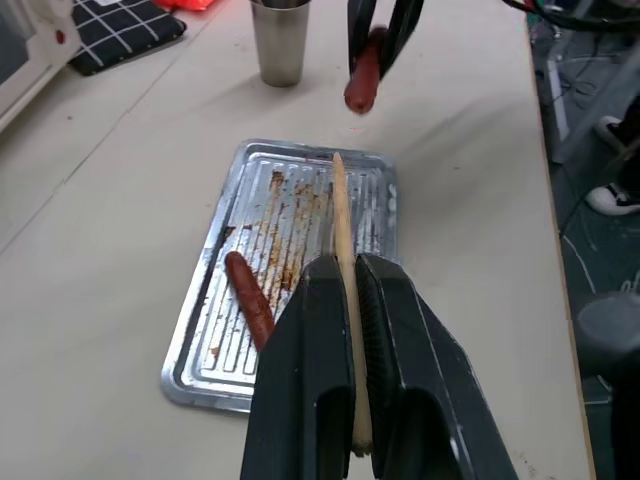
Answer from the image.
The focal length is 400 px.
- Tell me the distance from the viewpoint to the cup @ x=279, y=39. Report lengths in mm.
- 376 mm
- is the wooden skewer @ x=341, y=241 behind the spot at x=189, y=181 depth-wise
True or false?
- false
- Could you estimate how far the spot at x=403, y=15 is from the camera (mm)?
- 189 mm
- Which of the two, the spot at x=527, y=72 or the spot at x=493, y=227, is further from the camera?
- the spot at x=527, y=72
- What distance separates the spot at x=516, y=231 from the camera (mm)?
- 315 mm
